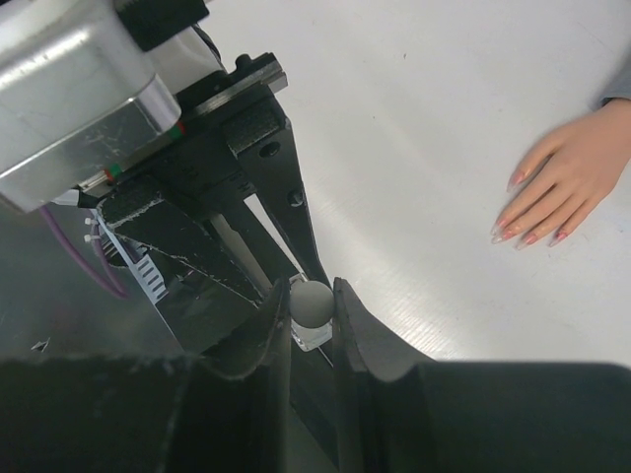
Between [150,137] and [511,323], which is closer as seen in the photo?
[150,137]

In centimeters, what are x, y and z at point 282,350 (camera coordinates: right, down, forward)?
(-0.8, 2.4, 8.6)

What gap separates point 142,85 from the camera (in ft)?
0.242

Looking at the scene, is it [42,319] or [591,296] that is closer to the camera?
[591,296]

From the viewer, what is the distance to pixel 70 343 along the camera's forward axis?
1.571 ft

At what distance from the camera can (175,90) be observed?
4.95 inches

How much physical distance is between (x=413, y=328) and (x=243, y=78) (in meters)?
0.357

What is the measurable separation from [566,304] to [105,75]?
18.28 inches

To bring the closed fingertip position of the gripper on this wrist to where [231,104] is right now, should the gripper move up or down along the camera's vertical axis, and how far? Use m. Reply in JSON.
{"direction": "up", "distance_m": 0.062}

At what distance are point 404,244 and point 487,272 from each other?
0.095 meters

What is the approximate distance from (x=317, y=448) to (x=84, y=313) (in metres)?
0.331

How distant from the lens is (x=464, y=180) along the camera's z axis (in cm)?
44.2

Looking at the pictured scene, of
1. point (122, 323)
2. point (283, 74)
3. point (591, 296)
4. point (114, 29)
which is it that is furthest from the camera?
point (122, 323)

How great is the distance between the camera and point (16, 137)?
0.071m

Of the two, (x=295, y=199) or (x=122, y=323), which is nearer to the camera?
(x=295, y=199)

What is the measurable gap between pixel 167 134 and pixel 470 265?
0.379 m

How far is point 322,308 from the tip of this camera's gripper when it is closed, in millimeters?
26

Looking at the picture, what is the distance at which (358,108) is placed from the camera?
0.476 metres

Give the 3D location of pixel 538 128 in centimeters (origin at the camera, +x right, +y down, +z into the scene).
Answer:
(25.5, -13.0, 43.8)

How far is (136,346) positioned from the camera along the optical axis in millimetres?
465

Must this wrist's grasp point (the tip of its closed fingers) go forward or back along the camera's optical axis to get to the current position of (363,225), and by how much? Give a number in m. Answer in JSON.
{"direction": "forward", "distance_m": 0.303}

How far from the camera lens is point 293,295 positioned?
0.127 metres

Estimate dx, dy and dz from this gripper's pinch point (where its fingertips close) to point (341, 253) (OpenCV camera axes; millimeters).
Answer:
(31, -3, 301)

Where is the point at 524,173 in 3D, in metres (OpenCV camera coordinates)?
(0.228, -0.074, 0.420)

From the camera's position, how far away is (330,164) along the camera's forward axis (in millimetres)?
470

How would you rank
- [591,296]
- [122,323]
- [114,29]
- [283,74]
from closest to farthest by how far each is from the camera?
[114,29] → [283,74] → [591,296] → [122,323]

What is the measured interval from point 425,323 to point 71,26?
1.360ft
